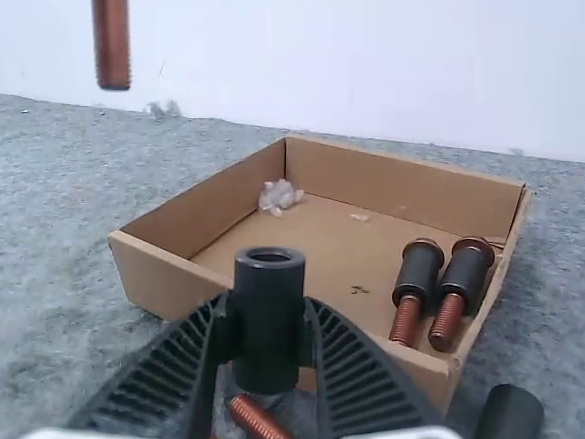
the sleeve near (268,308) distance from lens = 11.7cm
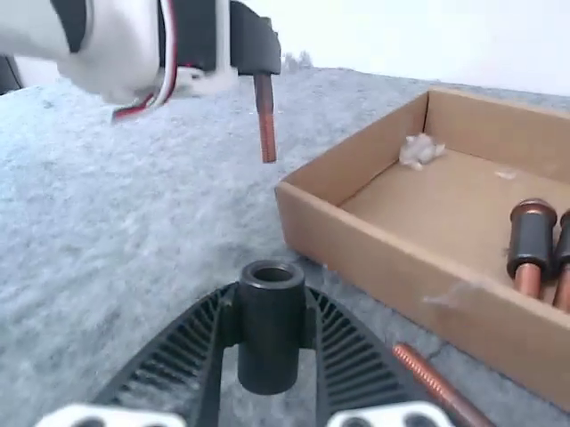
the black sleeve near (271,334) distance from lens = 11.6cm
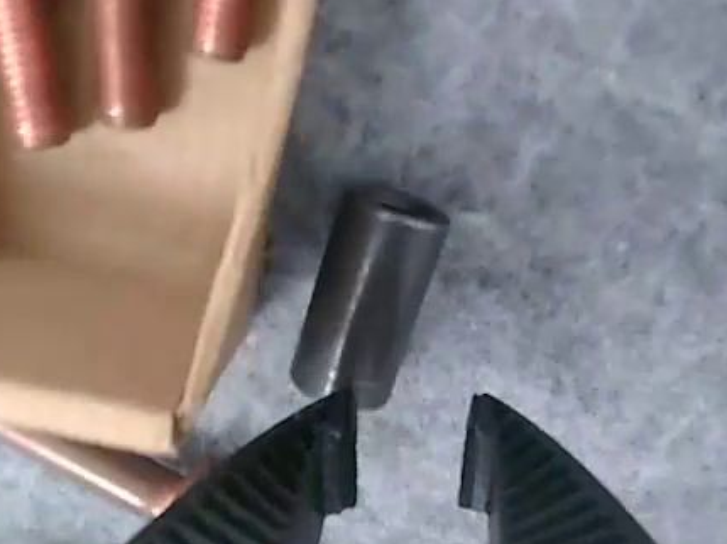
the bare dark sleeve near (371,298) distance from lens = 12.8cm
